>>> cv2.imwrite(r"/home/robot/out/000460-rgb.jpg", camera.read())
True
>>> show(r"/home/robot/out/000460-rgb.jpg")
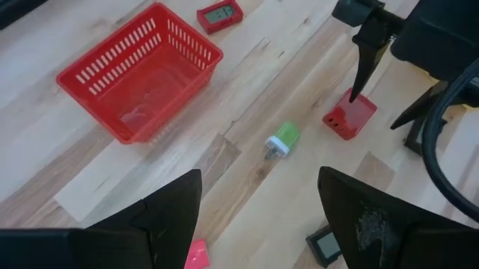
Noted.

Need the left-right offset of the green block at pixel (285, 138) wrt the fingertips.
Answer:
4.3 centimetres right
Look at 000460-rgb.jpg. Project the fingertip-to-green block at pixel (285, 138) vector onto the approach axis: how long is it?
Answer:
18.1 centimetres
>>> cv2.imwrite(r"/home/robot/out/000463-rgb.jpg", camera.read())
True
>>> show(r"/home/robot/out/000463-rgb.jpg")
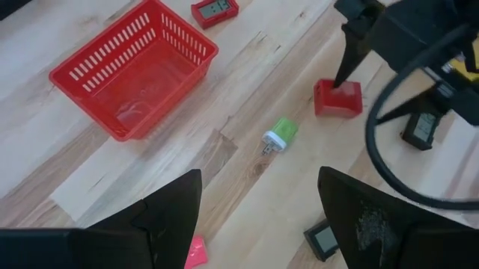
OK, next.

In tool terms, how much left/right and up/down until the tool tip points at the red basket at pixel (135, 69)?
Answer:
15.4 centimetres left / 3.1 centimetres up
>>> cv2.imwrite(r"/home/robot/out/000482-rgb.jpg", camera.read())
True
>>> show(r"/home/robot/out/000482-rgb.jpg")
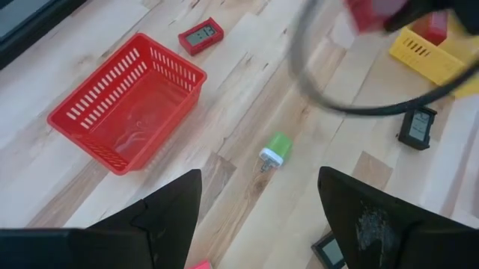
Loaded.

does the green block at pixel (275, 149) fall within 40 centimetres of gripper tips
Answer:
yes
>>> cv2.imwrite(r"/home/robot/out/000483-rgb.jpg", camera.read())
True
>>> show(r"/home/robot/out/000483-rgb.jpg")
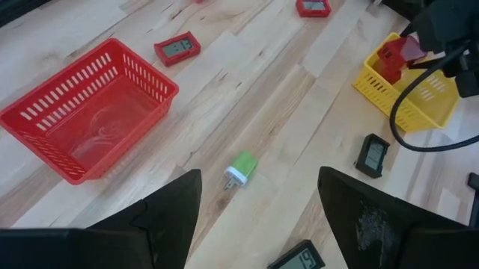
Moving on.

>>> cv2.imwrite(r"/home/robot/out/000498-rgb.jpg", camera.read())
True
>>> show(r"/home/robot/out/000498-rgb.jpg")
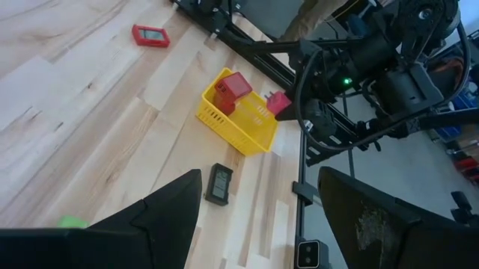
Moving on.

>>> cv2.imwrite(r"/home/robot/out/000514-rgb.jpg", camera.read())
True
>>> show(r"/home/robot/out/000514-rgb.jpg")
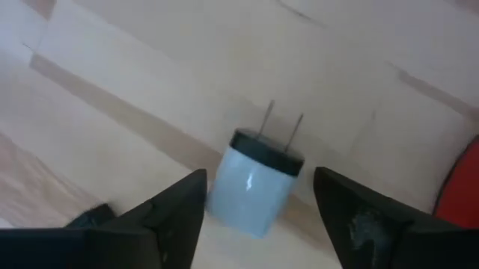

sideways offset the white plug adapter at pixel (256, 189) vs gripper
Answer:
0.4 centimetres left
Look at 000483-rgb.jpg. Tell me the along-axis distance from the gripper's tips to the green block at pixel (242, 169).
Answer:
17.3 centimetres
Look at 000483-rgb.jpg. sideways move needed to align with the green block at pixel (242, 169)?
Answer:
1.0 centimetres left
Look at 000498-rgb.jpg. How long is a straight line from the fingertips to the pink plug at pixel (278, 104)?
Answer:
33.9 centimetres
